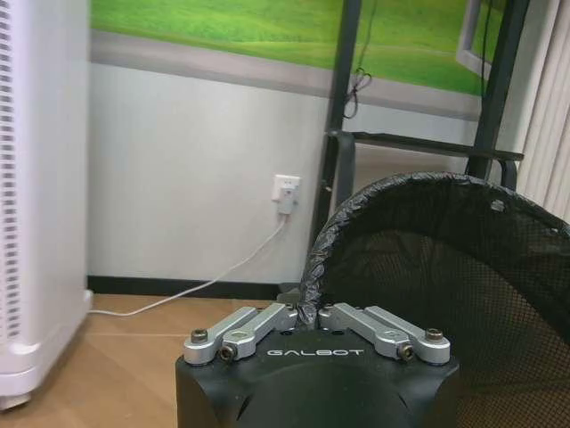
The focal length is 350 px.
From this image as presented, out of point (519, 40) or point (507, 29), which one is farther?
point (519, 40)

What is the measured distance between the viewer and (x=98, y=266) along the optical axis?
3.596ft

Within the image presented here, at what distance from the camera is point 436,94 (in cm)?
117.3

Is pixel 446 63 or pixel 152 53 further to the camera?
pixel 446 63

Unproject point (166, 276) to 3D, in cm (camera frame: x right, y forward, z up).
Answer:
(-39.5, 114.4, -18.9)

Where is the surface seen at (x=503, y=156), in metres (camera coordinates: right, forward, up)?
(0.591, 0.944, 0.171)

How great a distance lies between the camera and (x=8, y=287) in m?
0.559

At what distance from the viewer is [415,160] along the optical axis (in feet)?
3.974

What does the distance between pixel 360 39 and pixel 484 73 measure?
0.432m

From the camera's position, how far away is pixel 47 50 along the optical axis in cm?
55.7

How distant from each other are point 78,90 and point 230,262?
662 millimetres

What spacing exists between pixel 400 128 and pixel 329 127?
32.4 centimetres

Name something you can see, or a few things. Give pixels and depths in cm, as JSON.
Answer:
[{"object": "wall socket", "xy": [285, 191], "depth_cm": 112.7}]

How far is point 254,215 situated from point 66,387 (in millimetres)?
665

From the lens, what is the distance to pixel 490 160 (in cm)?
112.0

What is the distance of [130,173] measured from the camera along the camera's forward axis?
1.052 meters

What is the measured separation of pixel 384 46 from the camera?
1.104 meters

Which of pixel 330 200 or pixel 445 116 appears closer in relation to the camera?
pixel 330 200
